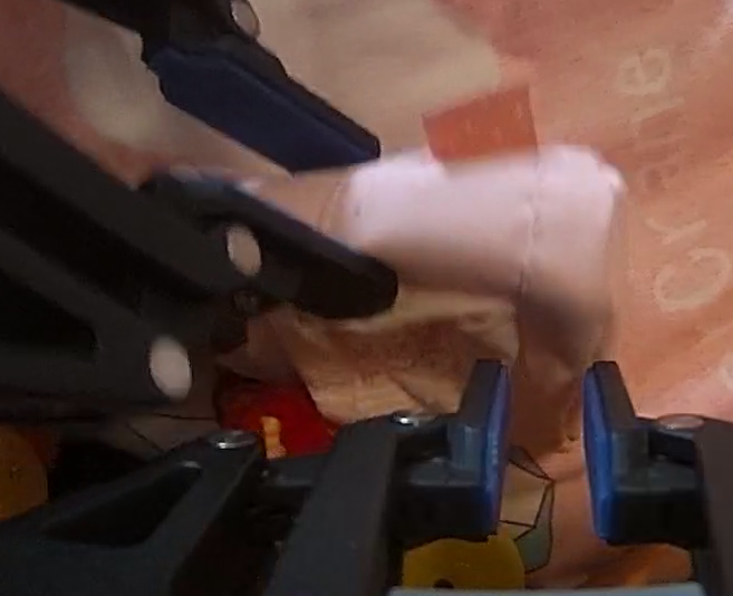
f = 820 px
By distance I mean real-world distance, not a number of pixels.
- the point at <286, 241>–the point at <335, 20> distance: 8.9 centimetres
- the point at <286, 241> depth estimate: 15.6 centimetres
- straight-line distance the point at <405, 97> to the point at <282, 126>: 5.6 centimetres
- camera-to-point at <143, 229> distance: 12.3 centimetres
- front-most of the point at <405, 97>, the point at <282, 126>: The point at <282, 126>
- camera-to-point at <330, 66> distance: 22.1 centimetres
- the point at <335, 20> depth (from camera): 21.8 centimetres
